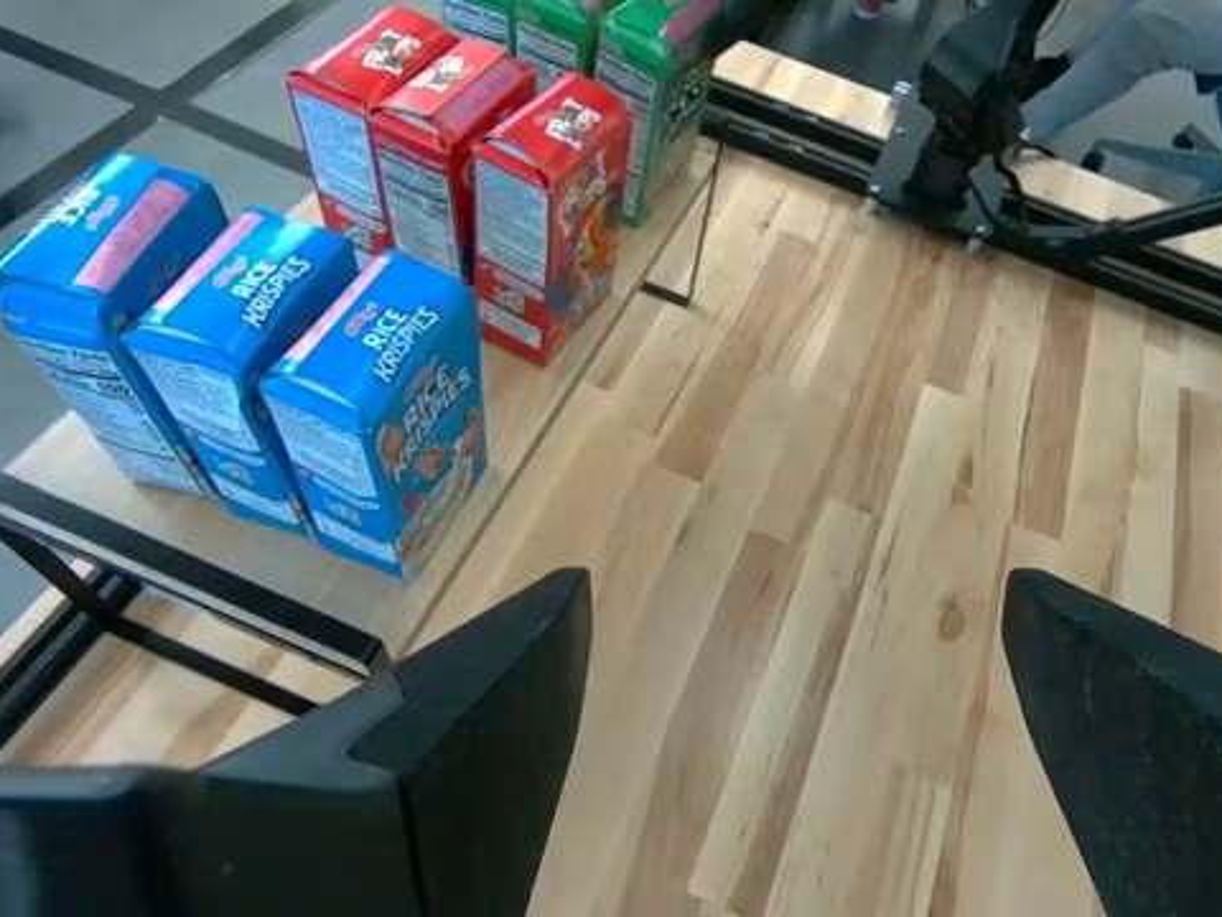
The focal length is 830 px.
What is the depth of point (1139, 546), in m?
0.635
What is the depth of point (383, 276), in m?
0.293
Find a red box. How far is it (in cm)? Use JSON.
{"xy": [551, 161], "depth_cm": 34.6}
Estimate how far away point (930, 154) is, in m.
0.767
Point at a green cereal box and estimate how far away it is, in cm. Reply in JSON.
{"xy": [653, 62], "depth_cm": 42.0}
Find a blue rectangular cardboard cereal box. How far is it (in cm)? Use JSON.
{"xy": [273, 271], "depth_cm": 28.8}
